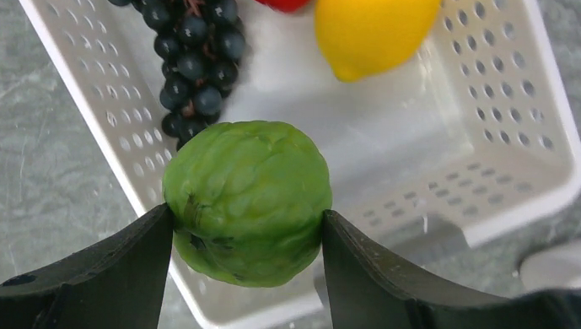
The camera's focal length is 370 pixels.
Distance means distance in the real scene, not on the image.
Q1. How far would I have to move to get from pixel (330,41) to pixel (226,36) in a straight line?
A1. Approximately 0.060 m

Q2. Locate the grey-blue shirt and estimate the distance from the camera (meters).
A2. Grey-blue shirt not visible

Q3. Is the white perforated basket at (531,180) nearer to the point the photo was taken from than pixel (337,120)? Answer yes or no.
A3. Yes

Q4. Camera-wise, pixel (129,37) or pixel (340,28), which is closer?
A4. Pixel (340,28)

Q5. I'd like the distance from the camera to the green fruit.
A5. Approximately 0.124 m

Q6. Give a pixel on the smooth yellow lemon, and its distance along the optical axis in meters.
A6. (377,15), 0.193 m

